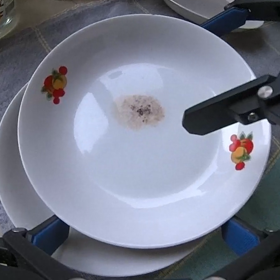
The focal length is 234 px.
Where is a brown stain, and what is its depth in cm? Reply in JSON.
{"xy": [140, 111], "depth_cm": 17.5}
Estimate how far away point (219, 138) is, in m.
0.166
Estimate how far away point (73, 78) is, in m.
0.167
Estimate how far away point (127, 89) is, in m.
0.178
